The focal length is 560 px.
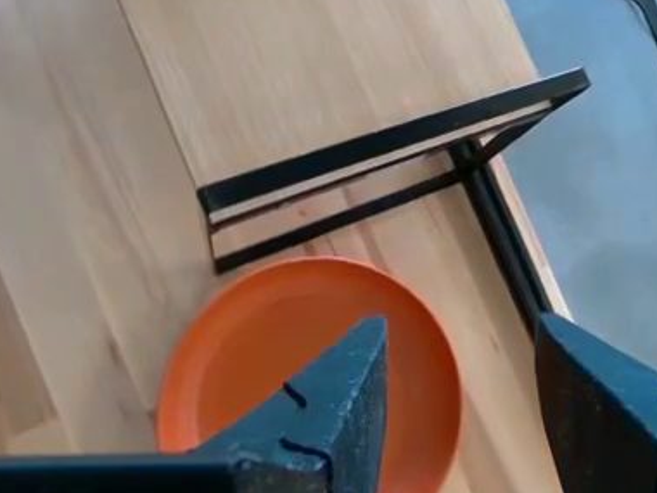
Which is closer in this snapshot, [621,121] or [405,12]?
[405,12]

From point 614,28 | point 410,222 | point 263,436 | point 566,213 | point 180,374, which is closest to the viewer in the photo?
point 263,436

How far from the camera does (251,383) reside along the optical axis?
38.6cm

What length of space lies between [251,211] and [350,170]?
48mm

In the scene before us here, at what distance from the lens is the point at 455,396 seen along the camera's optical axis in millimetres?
386

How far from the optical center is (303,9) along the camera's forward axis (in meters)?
0.283

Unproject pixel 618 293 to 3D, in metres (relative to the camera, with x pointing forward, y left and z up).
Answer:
(1.433, -0.789, -0.128)

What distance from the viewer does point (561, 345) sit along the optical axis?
0.282 ft

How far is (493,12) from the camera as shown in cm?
30.4

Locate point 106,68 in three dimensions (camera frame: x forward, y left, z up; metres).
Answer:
(0.410, 0.150, 0.122)

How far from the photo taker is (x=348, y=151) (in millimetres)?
240

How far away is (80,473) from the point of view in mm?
37

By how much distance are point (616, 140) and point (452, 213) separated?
133.3cm

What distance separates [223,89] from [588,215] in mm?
1413

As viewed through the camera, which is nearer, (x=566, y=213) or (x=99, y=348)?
(x=99, y=348)

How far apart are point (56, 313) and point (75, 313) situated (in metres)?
0.011

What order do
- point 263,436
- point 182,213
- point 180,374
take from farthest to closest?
point 182,213 → point 180,374 → point 263,436

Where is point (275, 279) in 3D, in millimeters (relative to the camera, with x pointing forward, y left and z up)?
(384, 33, -22)

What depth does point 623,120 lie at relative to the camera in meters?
1.536

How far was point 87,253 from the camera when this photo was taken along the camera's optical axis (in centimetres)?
38.7

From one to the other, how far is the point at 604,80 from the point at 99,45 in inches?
60.34

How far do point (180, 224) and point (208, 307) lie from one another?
0.069m

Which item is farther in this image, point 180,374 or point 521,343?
point 521,343
